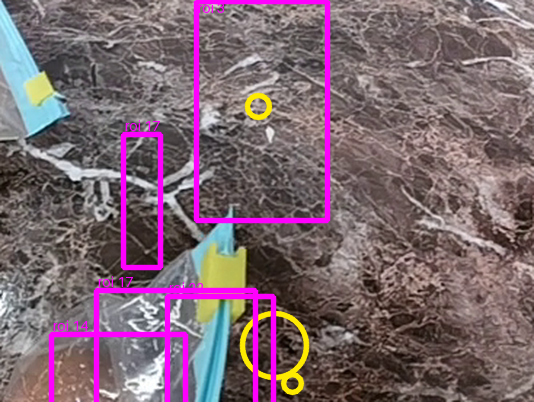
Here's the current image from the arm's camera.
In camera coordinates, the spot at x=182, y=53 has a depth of 10.3 inches.
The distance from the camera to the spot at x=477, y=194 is 9.5 inches.
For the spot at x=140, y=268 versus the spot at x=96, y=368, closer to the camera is the spot at x=96, y=368.
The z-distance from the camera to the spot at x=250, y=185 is 9.0 inches.
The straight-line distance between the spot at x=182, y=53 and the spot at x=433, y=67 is 5.7 inches.
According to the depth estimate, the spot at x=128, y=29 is 10.6 inches from the camera.
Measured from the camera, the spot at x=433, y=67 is 10.9 inches away.
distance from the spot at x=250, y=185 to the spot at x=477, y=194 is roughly 4.6 inches
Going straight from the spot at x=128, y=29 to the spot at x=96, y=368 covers 8.2 inches.
